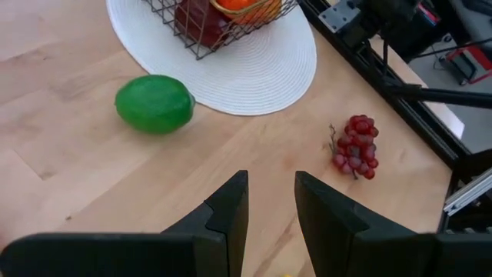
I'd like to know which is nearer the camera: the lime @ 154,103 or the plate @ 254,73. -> The lime.
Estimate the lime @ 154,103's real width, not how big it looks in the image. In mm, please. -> Approximately 83 mm.
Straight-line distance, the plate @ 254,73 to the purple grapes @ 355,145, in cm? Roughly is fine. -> Approximately 20 cm.
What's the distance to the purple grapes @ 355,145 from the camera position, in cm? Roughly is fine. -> Approximately 39 cm.
